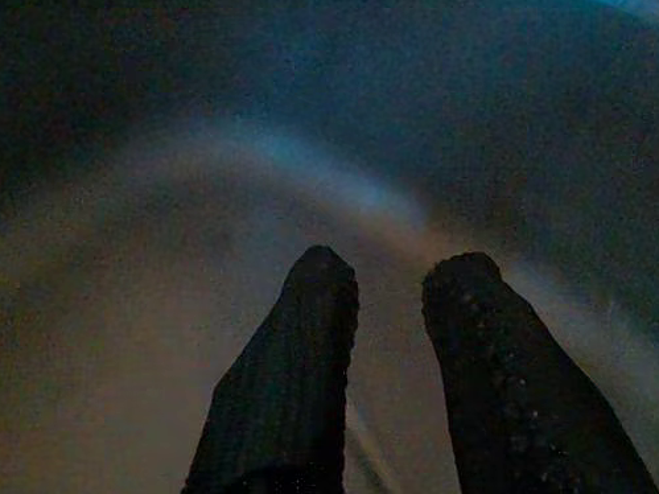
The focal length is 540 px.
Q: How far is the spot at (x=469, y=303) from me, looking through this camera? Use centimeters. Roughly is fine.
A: 8 centimeters
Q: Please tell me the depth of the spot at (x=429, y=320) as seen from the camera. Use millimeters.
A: 92 millimeters
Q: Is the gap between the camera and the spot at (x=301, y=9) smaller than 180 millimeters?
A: No
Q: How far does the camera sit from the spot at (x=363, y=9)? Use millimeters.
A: 252 millimeters
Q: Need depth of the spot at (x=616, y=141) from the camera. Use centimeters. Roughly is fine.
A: 24 centimeters
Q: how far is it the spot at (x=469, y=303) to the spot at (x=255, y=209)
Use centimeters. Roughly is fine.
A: 25 centimeters
